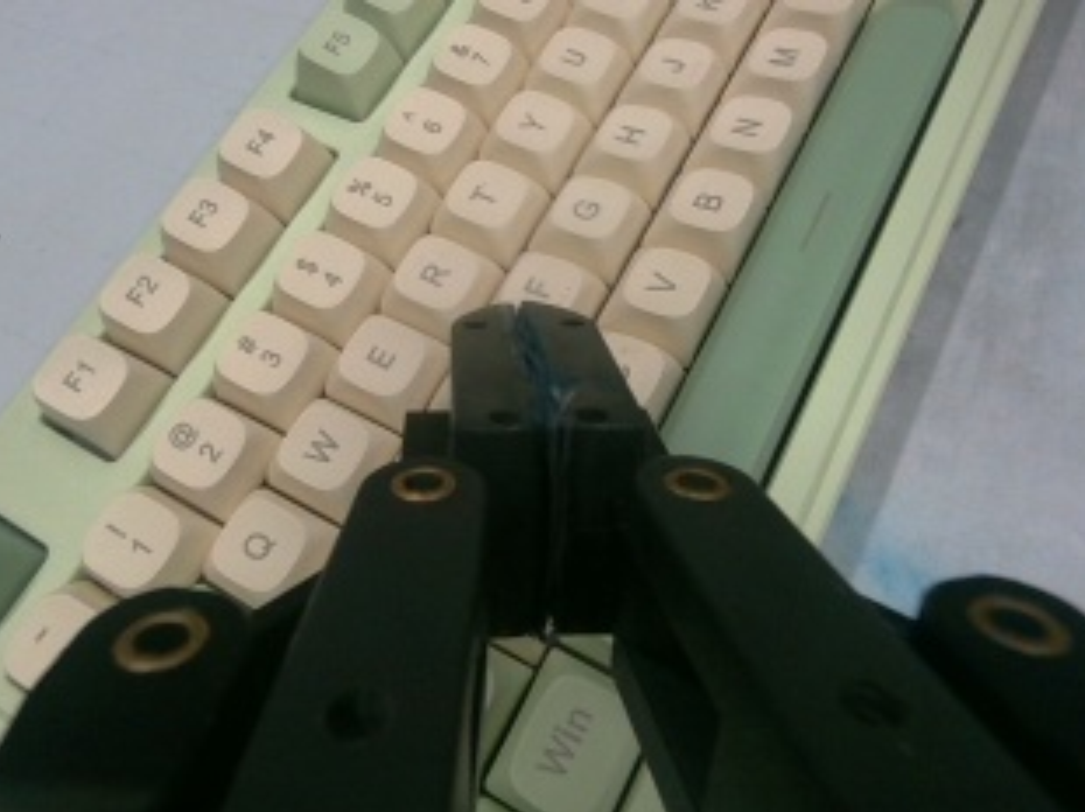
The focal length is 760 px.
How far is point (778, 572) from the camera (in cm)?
6.5
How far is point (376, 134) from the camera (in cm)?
15.8
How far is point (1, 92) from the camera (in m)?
0.237
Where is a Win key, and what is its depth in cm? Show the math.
Location: (558, 750)
Opposite edges: (518, 722), (628, 776)
Size in the image = √((628 - 518)² + (776 - 722)²) = 123 px
Actual size ≈ 1.7 cm
Depth = focal length · actual size / size in the image = 760 · 1.7 / 123 = 10.5 cm
